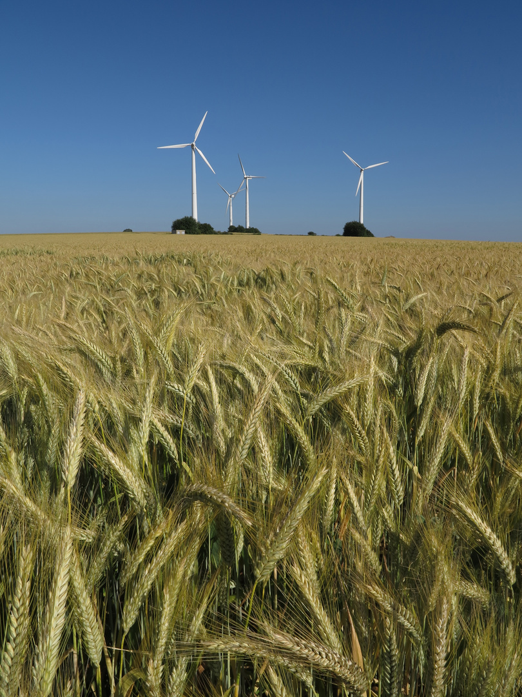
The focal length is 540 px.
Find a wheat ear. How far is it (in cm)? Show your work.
Position in the image: (287, 527)
Edge pixels: (257, 581), (325, 465)
Size in the image = sqrt((325 - 257)**2 + (581 - 465)**2) = 134 px
Real size ~ 10.0 cm
Distance from the camera = focal length * real size / size in the image = 540 * 10.0 / 134 = 40.3 cm
